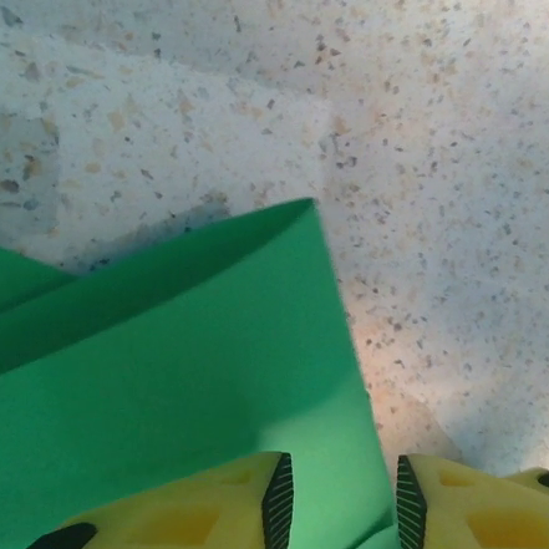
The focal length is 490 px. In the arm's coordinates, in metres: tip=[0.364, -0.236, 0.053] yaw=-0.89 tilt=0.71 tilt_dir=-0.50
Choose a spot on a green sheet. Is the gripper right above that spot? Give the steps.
Green sheet: at (198, 354)
Where the gripper would land: (260, 413)
Gap right in the picture ≈ -0.015 m
Gap up in the picture ≈ 0.018 m
Picture right, in the arm's axes = (cos(yaw), sin(yaw)) = (cos(-0.89), sin(-0.89)) = (0.629, -0.777)
Picture up, in the arm's axes = (-sin(yaw), cos(yaw)) = (0.777, 0.629)
Move = gap right · picture right + gap up · picture up = -0.015 · (0.629, -0.777) + 0.018 · (0.777, 0.629) = (0.005, 0.023) m
New position = tip + move = (0.364, -0.236) + (0.005, 0.023) = (0.369, -0.213) m
Length of the move = √(0.005² + 0.023²) = 0.024 m
Lined up (within 0.02 m)? 0.024 ≥ 0.02, so no
